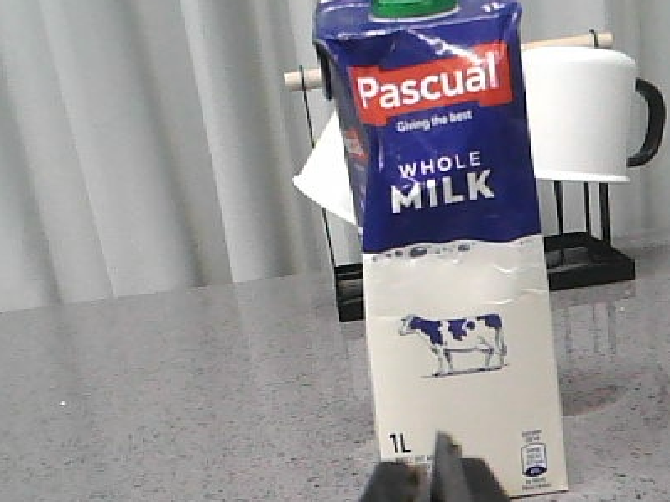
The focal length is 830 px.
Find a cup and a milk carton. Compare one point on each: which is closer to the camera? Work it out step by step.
Cup: pixel (581, 88), depth ≈ 55.4 cm
Milk carton: pixel (420, 51), depth ≈ 28.3 cm
Depths: 28.3 < 55.4
Closer to the camera: milk carton
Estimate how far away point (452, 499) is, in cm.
10.0
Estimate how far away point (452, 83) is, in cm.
28.3
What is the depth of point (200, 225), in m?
0.781
